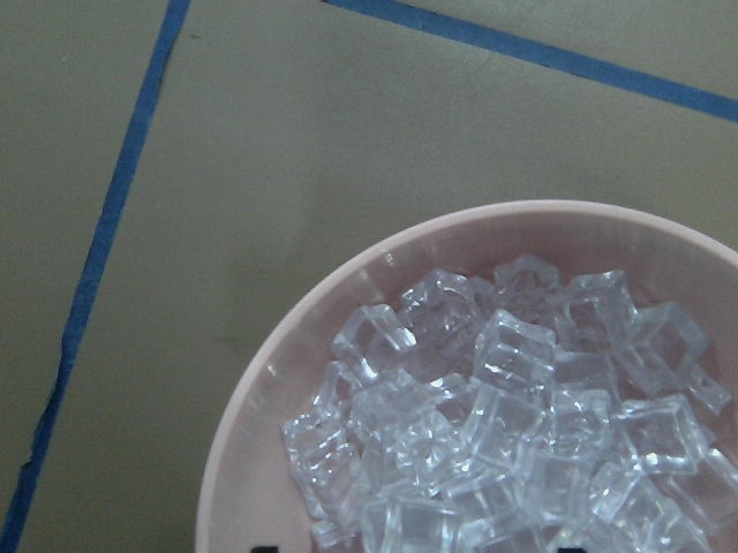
(1) What's the distance from my viewpoint to the spot at pixel (x=231, y=339)?
(A) 0.418 m
(B) 0.250 m
(C) 0.699 m
Solution: B
(2) What's the distance from my viewpoint to the spot at pixel (x=481, y=84)?
(A) 0.250 m
(B) 1.067 m
(C) 0.517 m
Solution: A
(3) What's the distance from my viewpoint to the spot at pixel (x=209, y=134)?
(A) 0.125 m
(B) 0.088 m
(C) 0.252 m
(D) 0.177 m
Solution: C
(4) What's the distance from my viewpoint to the spot at pixel (x=178, y=448)?
(A) 0.484 m
(B) 0.939 m
(C) 0.250 m
Solution: C
(5) What's the distance from my viewpoint to the spot at pixel (x=227, y=512)?
(A) 0.483 m
(B) 0.280 m
(C) 0.162 m
Solution: C
(6) What's the distance from my viewpoint to the spot at pixel (x=172, y=65)?
(A) 0.253 m
(B) 0.410 m
Solution: A
(7) At what distance from the camera does the spot at pixel (x=706, y=58) appear?
(A) 0.249 m
(B) 0.055 m
(C) 0.150 m
(D) 0.091 m
Solution: A
(8) Taking depth into account, what's the distance between the spot at pixel (x=209, y=134) and the spot at pixel (x=706, y=58)?
(A) 0.159 m
(B) 0.072 m
(C) 0.236 m
(D) 0.107 m
Solution: C
